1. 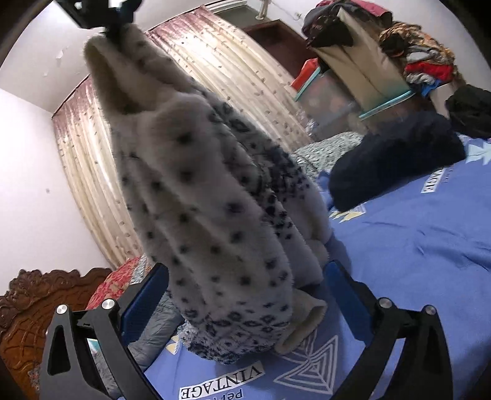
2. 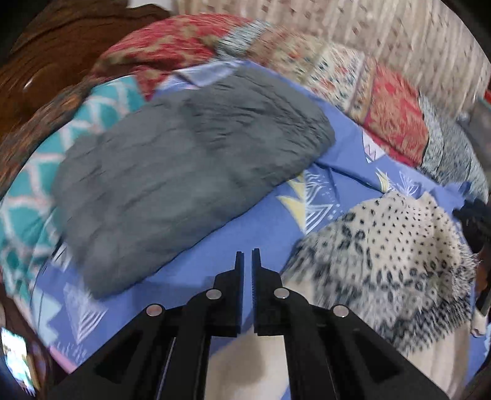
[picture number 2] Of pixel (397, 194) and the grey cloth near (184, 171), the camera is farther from pixel (397, 194).
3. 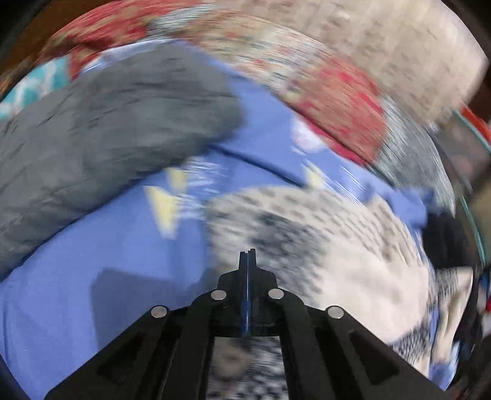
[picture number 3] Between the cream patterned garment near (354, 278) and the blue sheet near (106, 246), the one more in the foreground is the blue sheet.
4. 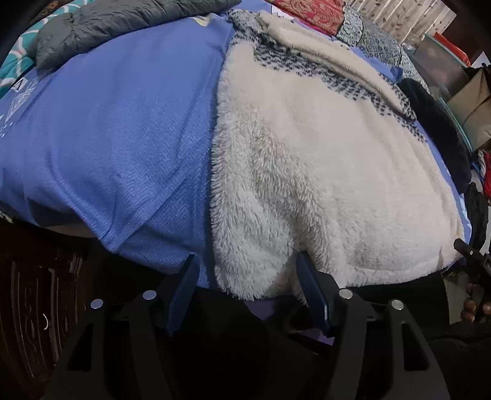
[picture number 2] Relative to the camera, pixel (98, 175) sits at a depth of 0.20 metres.
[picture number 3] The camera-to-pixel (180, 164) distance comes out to 0.25 metres.
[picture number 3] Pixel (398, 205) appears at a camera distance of 0.35 metres.
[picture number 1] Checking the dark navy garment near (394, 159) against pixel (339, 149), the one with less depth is the dark navy garment near (394, 159).
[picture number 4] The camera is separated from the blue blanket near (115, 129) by 0.10 metres.
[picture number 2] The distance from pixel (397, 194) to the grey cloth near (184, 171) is 0.38 metres.
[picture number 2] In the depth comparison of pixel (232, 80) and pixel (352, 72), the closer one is pixel (232, 80).
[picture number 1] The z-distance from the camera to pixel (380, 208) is 0.39 metres.
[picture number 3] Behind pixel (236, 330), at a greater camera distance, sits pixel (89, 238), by 0.09 metres.
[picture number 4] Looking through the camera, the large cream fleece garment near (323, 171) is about 0.11 metres away.
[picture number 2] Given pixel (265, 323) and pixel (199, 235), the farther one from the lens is pixel (199, 235).
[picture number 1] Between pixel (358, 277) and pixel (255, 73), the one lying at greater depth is pixel (255, 73).
